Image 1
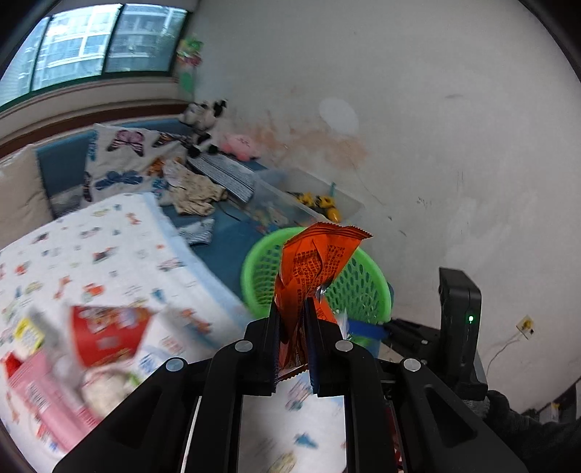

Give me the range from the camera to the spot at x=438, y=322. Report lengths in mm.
About 908 millimetres
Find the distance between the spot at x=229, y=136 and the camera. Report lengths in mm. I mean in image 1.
About 1115 millimetres
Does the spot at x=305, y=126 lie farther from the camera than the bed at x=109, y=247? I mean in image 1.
Yep
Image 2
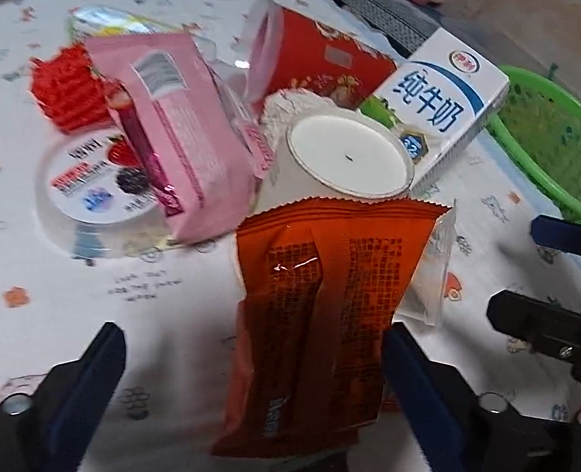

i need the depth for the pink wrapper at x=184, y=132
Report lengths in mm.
About 174 millimetres
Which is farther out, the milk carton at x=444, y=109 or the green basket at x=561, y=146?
The green basket
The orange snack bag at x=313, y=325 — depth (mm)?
About 122 millimetres
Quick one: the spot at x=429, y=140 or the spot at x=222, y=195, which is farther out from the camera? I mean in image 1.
The spot at x=222, y=195
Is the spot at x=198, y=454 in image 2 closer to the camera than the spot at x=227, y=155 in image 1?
Yep
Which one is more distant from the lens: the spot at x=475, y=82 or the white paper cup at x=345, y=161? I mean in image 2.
The spot at x=475, y=82
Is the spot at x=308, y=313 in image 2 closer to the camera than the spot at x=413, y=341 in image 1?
Yep
